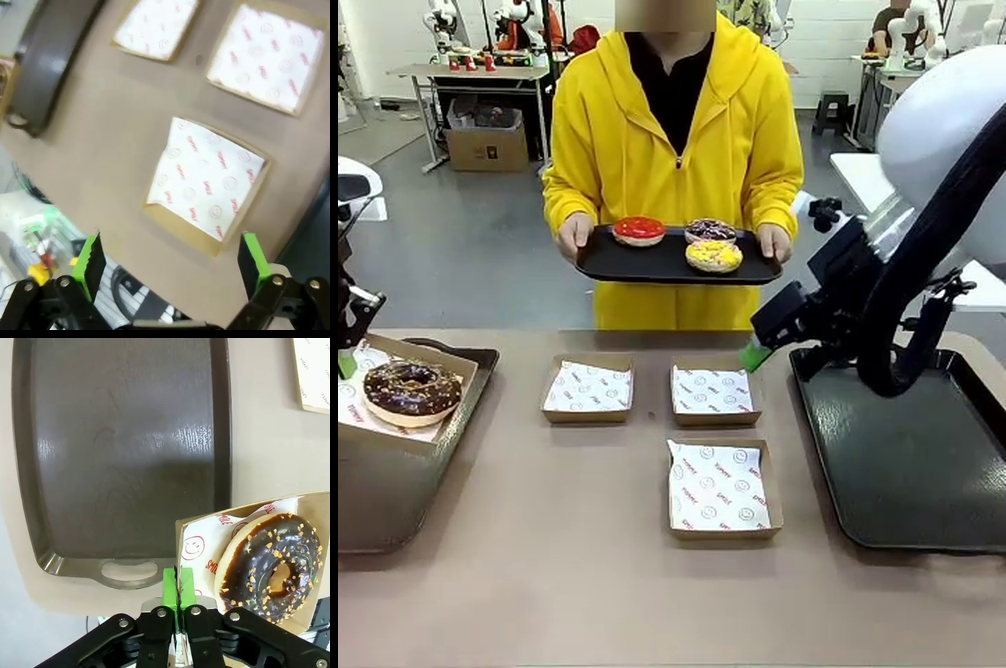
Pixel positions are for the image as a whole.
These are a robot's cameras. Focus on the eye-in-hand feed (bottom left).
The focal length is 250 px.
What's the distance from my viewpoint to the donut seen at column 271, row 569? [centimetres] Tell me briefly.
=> The camera is 15 cm from the donut seen at column 271, row 569.
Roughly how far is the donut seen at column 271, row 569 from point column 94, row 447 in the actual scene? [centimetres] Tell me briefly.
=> Close to 26 cm.
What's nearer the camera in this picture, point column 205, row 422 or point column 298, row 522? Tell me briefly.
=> It looks like point column 298, row 522 is nearer.
